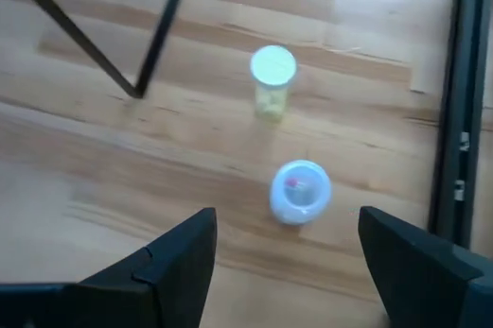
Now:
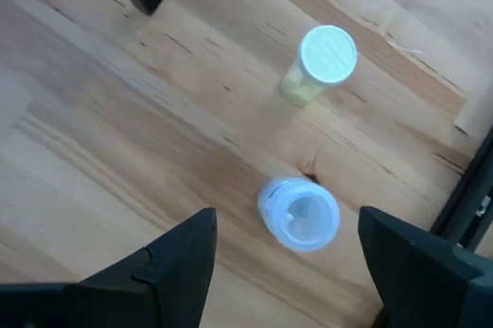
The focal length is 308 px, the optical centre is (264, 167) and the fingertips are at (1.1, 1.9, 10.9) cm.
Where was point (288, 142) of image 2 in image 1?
[278, 152]
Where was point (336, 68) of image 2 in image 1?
[282, 73]
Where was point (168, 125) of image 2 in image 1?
[181, 172]
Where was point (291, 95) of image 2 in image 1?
[265, 113]
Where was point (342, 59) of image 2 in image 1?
[283, 64]
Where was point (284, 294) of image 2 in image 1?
[324, 283]
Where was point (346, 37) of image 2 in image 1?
[282, 50]
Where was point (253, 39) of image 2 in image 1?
[224, 87]
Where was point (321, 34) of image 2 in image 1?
[262, 54]
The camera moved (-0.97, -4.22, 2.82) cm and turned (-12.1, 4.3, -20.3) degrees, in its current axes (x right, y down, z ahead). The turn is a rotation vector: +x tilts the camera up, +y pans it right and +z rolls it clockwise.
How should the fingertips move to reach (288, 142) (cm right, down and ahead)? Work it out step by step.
In image 1: (278, 152)
Lens distortion: small
Corrected for the turn = (278, 152) rotated by (12.1, -4.3, 20.3) degrees = (272, 88)
Shift in y = 88 − 142 = -54 px
Pixels from centre = 88 − 167 = -79 px
Depth = (focal length × move down − pixels from centre × move ahead) ÷ shift = (308 × (-4.22) − (-79) × 2.82) ÷ (-54) = (-1299.76 − (-222.78)) ÷ (-54) = -1076.98 ÷ (-54) = 19.9 cm
Right of the camera = (x − centre x) × depth ÷ focal length = (288 − 264) × 19.9 ÷ 308 = 1.6 cm
Down from the camera = (y − centre y) × depth ÷ focal length = (142 − 167) × 19.9 ÷ 308 = -1.6 cm
From the fingertips = (right, down, depth) − fingertips = (1.6, -1.6, 19.9) − (1.1, 1.9, 10.9) = (0.5, -3.5, 9.0) cm
Between the fingers? no
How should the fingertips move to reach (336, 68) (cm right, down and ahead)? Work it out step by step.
In image 1: (282, 73)
Lens distortion: small
Corrected for the turn = (282, 73) rotated by (12.1, -4.3, 20.3) degrees = (306, 7)
Shift in y = 7 − 68 = -61 px
Pixels from centre = 7 − 167 = -160 px
Depth = (focal length × move down − pixels from centre × move ahead) ÷ shift = (308 × (-4.22) − (-160) × 2.82) ÷ (-61) = (-1299.76 − (-451.2)) ÷ (-61) = -848.56 ÷ (-61) = 13.9 cm
Right of the camera = (x − centre x) × depth ÷ focal length = (336 − 264) × 13.9 ÷ 308 = 3.2 cm
Down from the camera = (y − centre y) × depth ÷ focal length = (68 − 167) × 13.9 ÷ 308 = -4.5 cm
From the fingertips = (right, down, depth) − fingertips = (3.2, -4.5, 13.9) − (1.1, 1.9, 10.9) = (2.1, -6.4, 3.0) cm
Between the fingers? no
